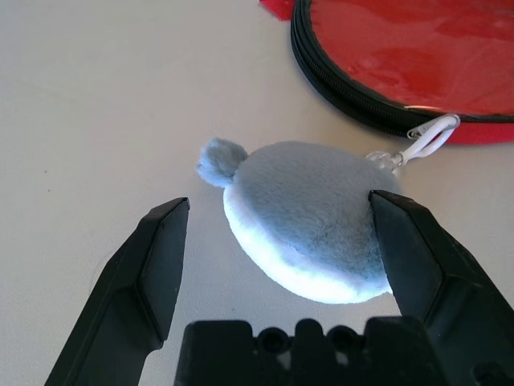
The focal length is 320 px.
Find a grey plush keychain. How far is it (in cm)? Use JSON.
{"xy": [297, 205], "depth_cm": 12.4}
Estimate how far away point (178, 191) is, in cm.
19.2
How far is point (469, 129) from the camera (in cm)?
19.2
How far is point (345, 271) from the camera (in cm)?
11.5
